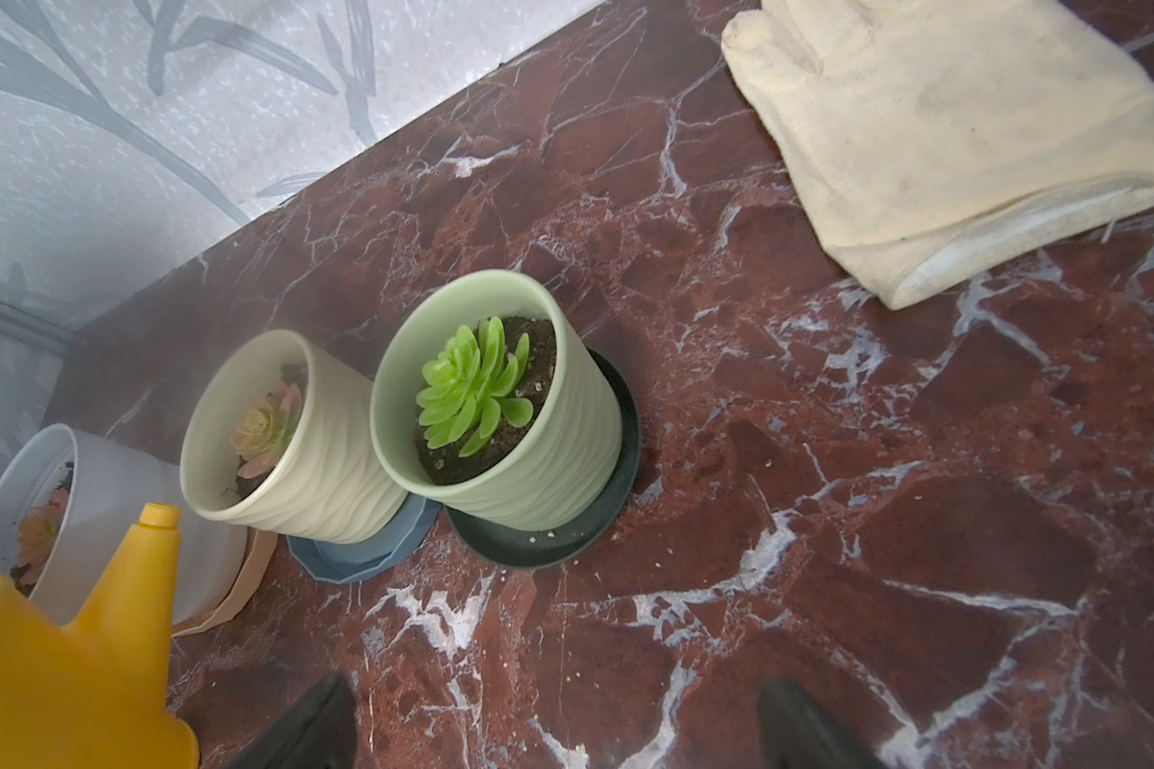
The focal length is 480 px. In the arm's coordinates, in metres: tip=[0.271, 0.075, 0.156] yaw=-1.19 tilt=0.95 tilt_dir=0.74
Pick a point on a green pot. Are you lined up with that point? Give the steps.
Green pot: pixel (537, 462)
Where the gripper would land if lowered vertically: (700, 665)
Gap right in the image ≈ -0.043 m
Gap up in the image ≈ 0.071 m
Image right, in the arm's axes = (cos(yaw), sin(yaw)) = (cos(-1.19), sin(-1.19)) = (0.372, -0.928)
Image up, in the arm's axes = (-sin(yaw), cos(yaw)) = (0.928, 0.372)
Move = gap right · image right + gap up · image up = -0.043 · (0.372, -0.928) + 0.071 · (0.928, 0.372) = (0.050, 0.066) m
New position = tip + move = (0.271, 0.075) + (0.050, 0.066) = (0.321, 0.141) m
Distance to move = √(0.050² + 0.066²) = 0.083 m
Lined up (within 0.02 m)? 0.083 ≥ 0.02, so no
